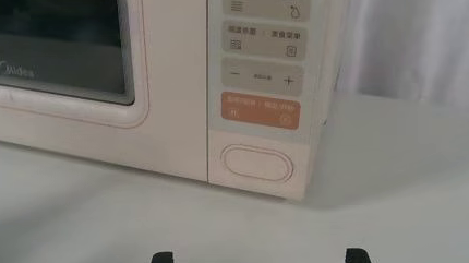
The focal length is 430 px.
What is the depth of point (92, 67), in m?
0.350
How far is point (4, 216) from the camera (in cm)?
33.6
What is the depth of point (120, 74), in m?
0.344
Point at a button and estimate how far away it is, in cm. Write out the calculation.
Location: (253, 162)
Edge pixels: (222, 157), (292, 168)
Size in the image = √((292 − 222)² + (168 − 157)²) = 71 px
True size ≈ 5.6 cm
Distance = focal length × true size ÷ size in the image = 430 × 5.6 ÷ 71 = 33.9 cm
